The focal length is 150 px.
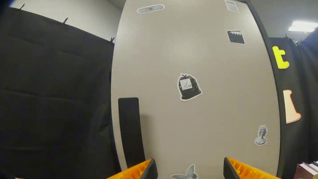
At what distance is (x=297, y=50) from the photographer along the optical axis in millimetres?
717

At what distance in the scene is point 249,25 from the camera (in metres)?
0.279

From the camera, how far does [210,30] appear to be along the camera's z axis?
0.271 meters

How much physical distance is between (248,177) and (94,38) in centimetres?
125.9

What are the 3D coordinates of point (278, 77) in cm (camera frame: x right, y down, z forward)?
(26.8, -3.7, 23.5)

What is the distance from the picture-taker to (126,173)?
0.105 m

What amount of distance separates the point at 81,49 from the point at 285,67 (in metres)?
1.551

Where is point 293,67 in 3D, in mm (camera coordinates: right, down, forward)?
(1024, -223, 710)

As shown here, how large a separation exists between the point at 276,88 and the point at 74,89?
965 millimetres

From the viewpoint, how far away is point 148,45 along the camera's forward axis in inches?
10.16

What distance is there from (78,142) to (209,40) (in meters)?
0.835

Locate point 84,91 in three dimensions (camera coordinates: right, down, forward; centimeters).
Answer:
(-49.2, 0.4, 82.1)

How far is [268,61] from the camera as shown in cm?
25.2

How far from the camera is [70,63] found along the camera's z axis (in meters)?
0.796

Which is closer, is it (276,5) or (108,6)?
(276,5)

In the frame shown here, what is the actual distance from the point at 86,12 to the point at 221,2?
2.347m

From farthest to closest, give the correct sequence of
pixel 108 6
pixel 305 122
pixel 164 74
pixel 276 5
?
pixel 108 6
pixel 276 5
pixel 305 122
pixel 164 74

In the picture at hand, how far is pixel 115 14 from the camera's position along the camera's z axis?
2269 millimetres

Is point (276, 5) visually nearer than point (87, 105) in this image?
No

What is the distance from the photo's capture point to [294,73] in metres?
0.688

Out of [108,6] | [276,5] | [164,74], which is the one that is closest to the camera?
[164,74]

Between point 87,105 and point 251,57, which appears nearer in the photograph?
point 251,57

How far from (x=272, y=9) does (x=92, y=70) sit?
8.081 ft
